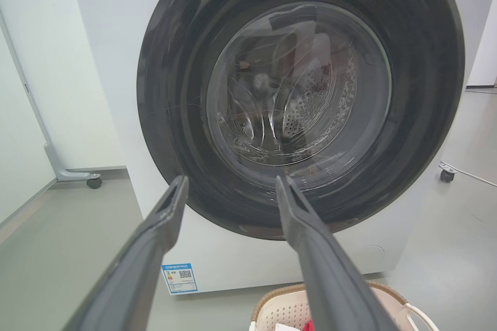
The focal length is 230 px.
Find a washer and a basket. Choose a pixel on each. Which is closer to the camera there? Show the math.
Washer: at (263, 88), depth ≈ 38.1 cm
Basket: at (282, 308), depth ≈ 48.7 cm
Depths: 38.1 < 48.7
Closer: washer
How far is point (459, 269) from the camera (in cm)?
62.9
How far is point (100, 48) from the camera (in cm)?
31.2
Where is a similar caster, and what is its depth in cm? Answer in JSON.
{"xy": [94, 183], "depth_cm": 112.9}
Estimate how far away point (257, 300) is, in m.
0.590
